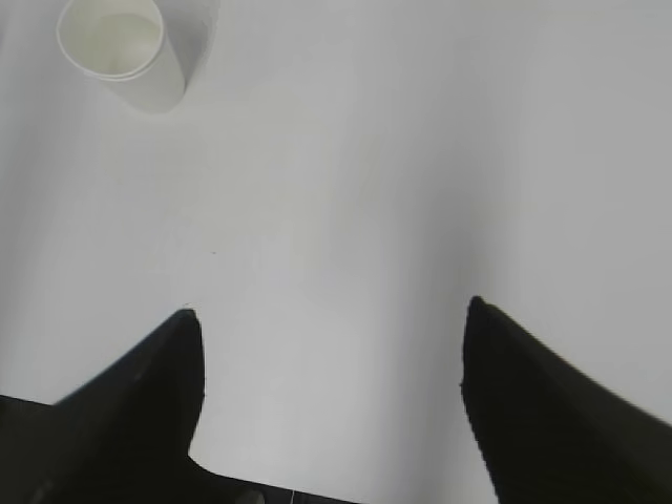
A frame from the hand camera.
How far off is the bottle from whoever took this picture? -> I don't see any bottle in this image.
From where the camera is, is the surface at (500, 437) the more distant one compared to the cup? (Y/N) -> N.
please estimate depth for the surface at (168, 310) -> About 43.1 centimetres.
